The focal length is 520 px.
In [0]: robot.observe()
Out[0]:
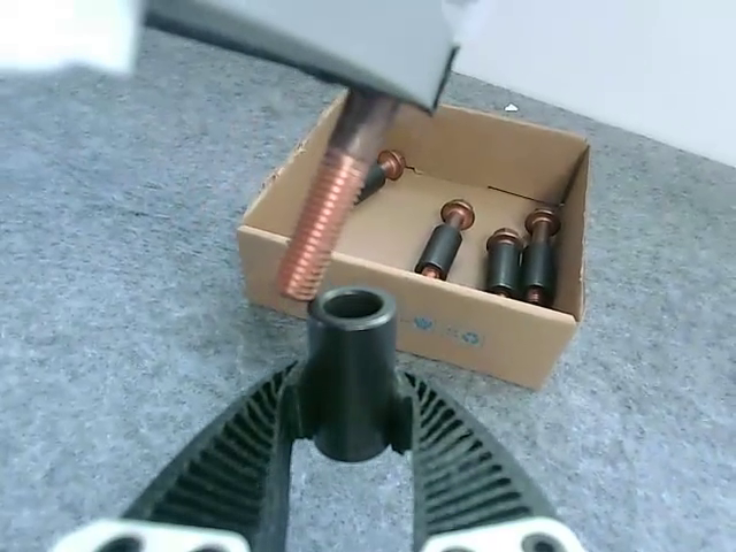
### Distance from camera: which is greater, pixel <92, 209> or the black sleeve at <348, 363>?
Looks like pixel <92, 209>.

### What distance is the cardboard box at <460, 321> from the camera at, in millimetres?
Close to 227 millimetres.

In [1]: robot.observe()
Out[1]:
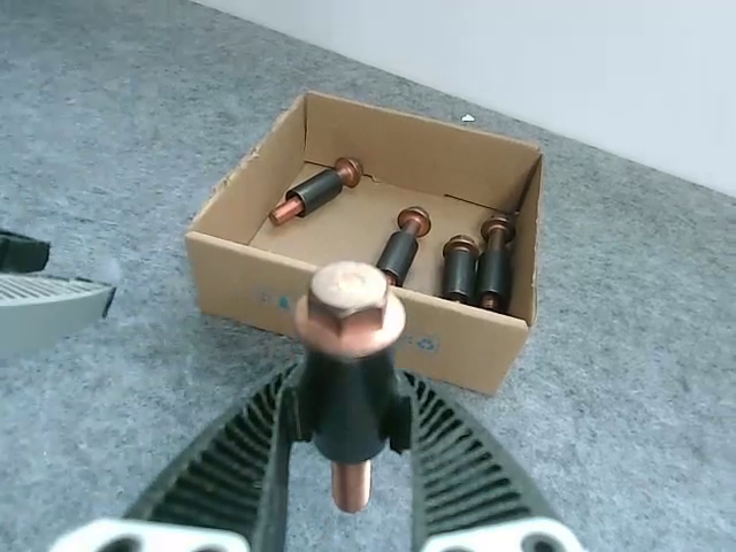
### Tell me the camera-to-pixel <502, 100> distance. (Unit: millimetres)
The depth is 447 millimetres.

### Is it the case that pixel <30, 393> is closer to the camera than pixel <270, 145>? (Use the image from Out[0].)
yes

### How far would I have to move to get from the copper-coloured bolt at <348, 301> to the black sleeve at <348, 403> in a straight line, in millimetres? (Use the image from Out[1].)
~25 millimetres

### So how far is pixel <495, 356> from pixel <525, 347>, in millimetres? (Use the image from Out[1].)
Looks like 51 millimetres.

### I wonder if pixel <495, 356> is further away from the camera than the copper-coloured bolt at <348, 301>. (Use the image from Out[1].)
yes

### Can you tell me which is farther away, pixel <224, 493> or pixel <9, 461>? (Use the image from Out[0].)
Pixel <9, 461> is further away.

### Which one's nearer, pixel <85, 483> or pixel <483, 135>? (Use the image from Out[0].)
Closer: pixel <85, 483>

